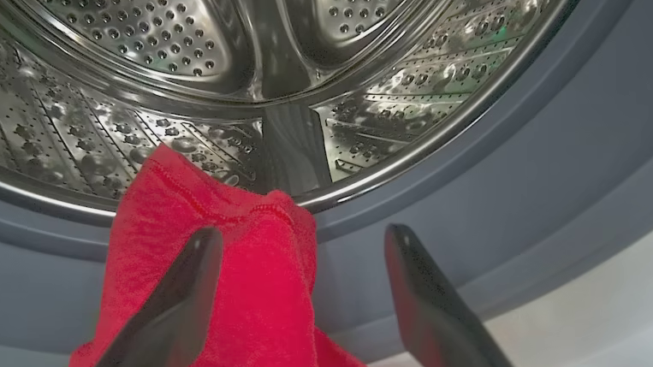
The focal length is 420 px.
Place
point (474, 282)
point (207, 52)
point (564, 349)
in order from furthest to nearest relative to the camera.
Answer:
point (207, 52)
point (564, 349)
point (474, 282)

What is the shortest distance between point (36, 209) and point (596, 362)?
25.2 centimetres

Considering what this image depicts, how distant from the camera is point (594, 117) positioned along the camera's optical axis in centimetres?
12.5

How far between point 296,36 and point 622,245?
1.124 ft

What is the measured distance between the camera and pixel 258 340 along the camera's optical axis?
5.36 inches

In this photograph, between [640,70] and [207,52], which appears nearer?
[640,70]

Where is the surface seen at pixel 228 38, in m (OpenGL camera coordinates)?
(-0.096, 0.142, -0.397)

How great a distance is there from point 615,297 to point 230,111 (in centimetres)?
36.4

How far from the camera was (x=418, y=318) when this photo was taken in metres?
0.08

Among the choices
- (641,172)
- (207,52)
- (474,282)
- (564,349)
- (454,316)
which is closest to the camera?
(454,316)

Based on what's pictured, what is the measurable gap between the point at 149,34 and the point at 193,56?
0.150 feet

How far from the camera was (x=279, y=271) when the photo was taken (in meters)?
0.15

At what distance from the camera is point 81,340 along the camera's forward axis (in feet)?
0.49

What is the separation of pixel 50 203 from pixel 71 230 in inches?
0.79

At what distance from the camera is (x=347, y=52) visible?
420mm

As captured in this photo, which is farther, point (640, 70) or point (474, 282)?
point (474, 282)

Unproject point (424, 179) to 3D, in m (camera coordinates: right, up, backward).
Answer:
(0.043, 0.002, -0.185)

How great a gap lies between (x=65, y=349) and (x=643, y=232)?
190 mm

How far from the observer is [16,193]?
0.18m

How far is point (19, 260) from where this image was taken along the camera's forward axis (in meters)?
0.16

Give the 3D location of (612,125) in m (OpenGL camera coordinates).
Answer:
(0.079, 0.016, -0.118)

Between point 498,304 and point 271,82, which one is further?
point 271,82

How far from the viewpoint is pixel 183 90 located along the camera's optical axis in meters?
0.42
